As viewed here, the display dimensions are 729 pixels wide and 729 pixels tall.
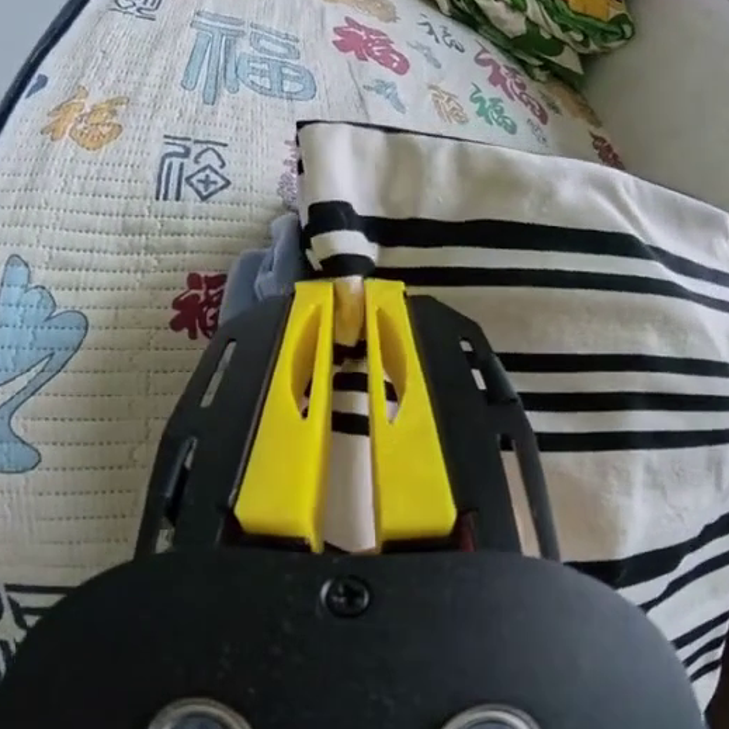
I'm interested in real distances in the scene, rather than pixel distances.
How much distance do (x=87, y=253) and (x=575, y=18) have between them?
5.800 ft

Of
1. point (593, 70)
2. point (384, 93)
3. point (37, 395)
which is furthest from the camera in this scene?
point (593, 70)

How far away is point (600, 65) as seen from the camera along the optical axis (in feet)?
4.112

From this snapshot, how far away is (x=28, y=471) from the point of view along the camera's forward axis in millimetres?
264

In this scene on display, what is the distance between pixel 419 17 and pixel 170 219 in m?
1.103

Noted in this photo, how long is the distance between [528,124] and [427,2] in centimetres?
60.9

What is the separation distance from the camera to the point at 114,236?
35.2cm

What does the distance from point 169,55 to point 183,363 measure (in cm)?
47.5

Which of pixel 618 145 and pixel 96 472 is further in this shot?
pixel 618 145

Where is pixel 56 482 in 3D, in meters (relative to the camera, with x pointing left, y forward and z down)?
(0.258, 0.275, 0.111)

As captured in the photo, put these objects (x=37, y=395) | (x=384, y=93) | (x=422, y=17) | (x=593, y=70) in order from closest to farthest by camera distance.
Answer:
(x=37, y=395), (x=384, y=93), (x=422, y=17), (x=593, y=70)

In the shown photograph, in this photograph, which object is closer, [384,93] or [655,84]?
[384,93]

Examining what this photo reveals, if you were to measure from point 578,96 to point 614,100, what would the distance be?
0.176m

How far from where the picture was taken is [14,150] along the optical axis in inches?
11.72

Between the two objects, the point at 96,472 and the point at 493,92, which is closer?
the point at 96,472

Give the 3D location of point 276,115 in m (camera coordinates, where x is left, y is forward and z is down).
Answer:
(0.131, 0.501, -0.361)

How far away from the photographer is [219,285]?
0.394m

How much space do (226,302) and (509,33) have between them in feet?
4.856

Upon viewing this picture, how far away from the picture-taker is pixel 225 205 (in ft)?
1.386

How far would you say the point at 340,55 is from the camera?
0.635 m

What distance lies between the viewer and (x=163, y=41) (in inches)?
16.97

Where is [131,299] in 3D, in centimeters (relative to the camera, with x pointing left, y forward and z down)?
(22.9, 34.7, -5.7)

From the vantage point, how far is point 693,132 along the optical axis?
1.025 metres
